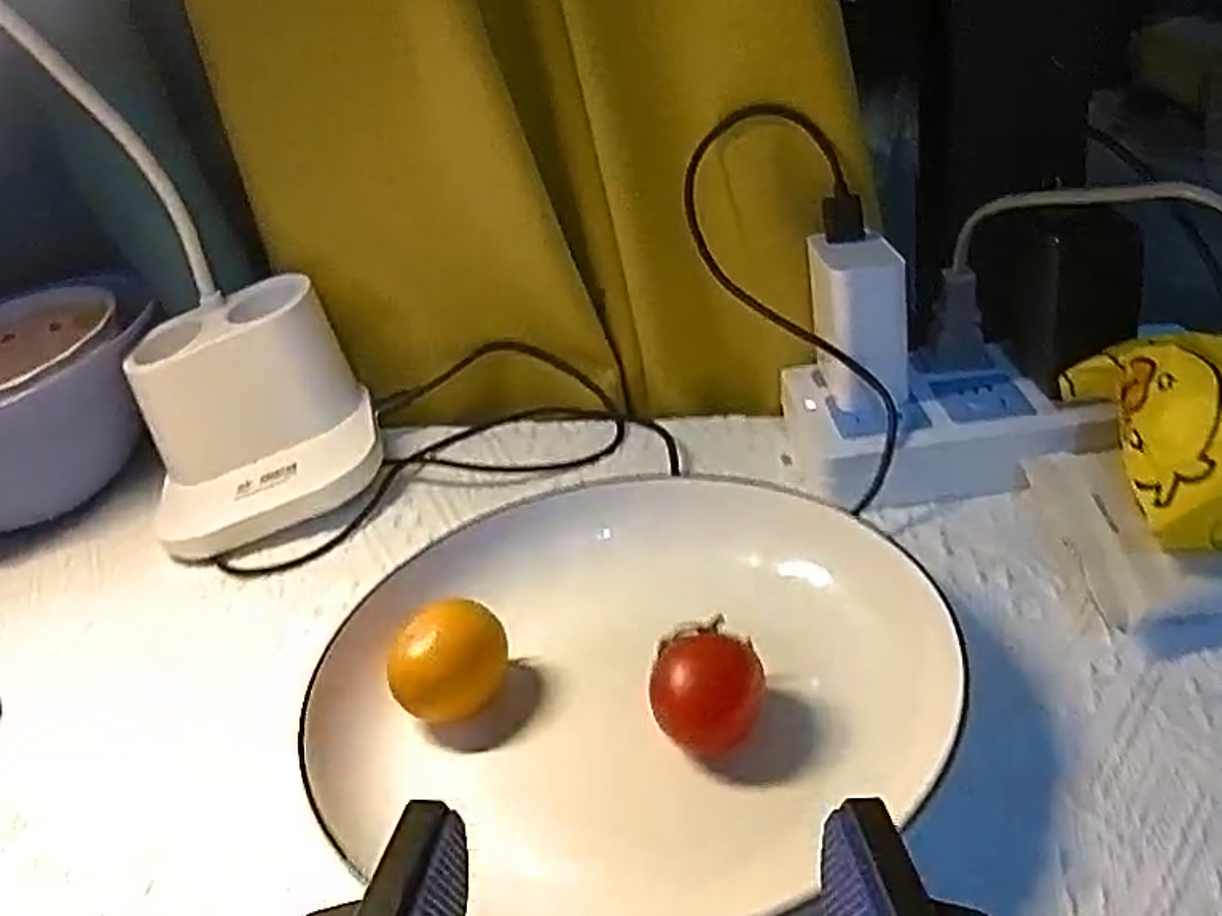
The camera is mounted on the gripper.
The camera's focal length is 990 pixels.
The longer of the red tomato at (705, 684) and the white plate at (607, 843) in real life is the white plate.
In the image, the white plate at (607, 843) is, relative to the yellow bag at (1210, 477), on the left.
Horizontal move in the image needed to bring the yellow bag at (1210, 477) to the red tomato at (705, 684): left.
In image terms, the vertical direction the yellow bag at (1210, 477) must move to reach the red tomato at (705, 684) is down.
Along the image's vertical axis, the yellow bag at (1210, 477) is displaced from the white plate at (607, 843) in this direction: up.
